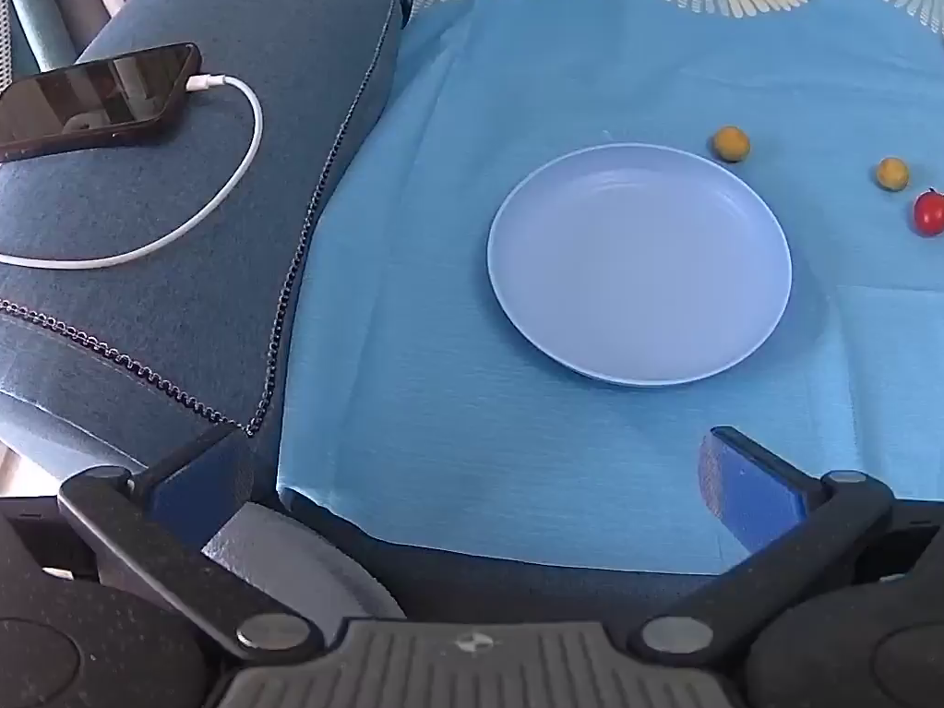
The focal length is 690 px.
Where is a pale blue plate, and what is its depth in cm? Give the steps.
Pixel: (635, 263)
Endpoints: (488, 264), (790, 264)
Span in pixels = 790 - 488 = 302 px
True span ~ 19.5 cm
Depth = focal length * true span / span in pixels = 690 * 19.5 / 302 = 44.6 cm
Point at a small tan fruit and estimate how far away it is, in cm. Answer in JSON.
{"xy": [891, 172], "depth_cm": 45.4}
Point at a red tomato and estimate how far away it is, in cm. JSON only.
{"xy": [932, 210], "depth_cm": 42.4}
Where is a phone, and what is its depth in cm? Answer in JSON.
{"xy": [112, 101], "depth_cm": 34.6}
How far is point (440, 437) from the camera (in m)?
0.38
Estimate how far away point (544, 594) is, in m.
0.33
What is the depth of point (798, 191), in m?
0.47
